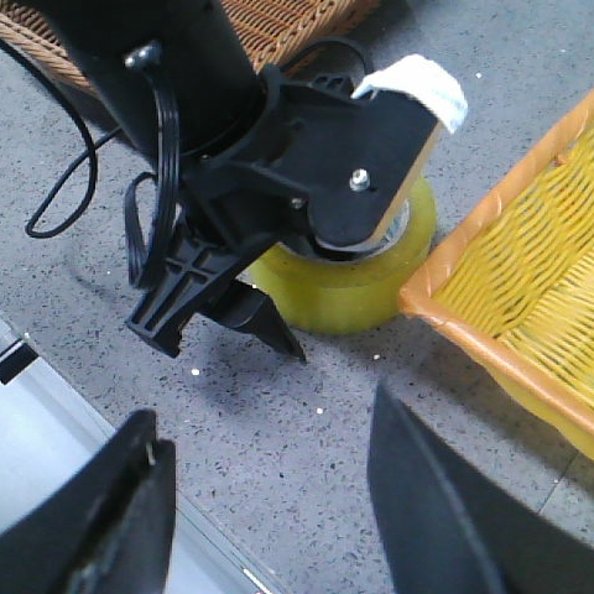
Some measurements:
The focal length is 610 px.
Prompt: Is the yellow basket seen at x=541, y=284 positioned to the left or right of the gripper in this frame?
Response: right

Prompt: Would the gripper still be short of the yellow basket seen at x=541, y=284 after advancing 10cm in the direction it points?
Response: yes

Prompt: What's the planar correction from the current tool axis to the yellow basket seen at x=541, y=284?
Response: 15.0cm right, 4.6cm down

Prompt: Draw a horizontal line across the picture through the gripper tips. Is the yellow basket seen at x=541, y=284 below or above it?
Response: above

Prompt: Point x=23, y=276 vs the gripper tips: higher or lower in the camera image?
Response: higher

